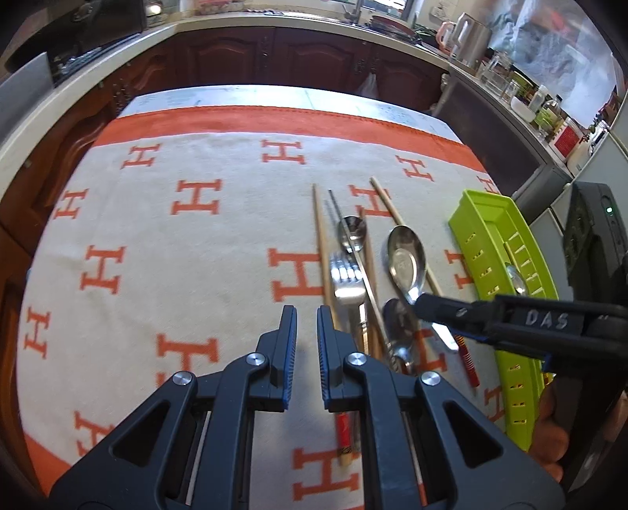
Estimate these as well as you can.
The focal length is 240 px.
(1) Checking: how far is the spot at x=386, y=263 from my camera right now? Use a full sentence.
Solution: From the lens, the spot at x=386, y=263 is about 20.1 centimeters away.
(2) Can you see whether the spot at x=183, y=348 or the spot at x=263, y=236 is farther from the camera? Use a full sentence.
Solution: In this photo, of the spot at x=183, y=348 and the spot at x=263, y=236, the more distant one is the spot at x=263, y=236.
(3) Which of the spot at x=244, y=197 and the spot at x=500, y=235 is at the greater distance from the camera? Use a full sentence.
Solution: Comparing how far the spot at x=244, y=197 and the spot at x=500, y=235 are from the camera, the farther is the spot at x=500, y=235.
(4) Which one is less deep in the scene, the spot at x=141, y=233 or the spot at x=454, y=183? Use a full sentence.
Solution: In the depth comparison of the spot at x=141, y=233 and the spot at x=454, y=183, the closer one is the spot at x=141, y=233.
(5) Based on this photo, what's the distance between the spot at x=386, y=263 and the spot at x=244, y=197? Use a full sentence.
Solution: The distance of the spot at x=386, y=263 from the spot at x=244, y=197 is about 13.9 centimeters.
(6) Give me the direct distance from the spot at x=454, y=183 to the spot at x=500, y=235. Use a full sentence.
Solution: Going straight from the spot at x=454, y=183 to the spot at x=500, y=235 covers 10.1 centimeters.
